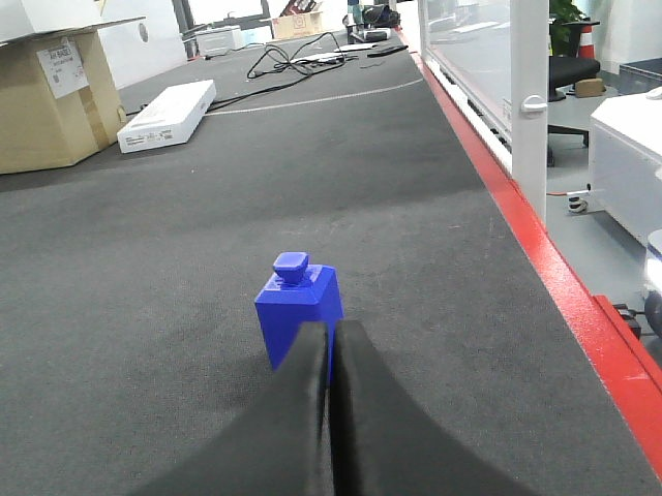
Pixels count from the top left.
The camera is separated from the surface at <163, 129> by 109.8 cm.
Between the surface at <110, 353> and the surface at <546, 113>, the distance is 51.9 cm.
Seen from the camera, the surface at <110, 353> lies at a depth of 43.5 cm.
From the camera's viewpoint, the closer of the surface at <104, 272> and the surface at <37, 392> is the surface at <37, 392>.
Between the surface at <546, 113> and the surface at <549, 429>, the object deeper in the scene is the surface at <546, 113>.
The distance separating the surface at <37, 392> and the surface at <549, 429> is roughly 37.0 cm.
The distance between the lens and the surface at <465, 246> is 50.0 cm.
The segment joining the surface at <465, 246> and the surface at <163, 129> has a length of 80.5 cm.
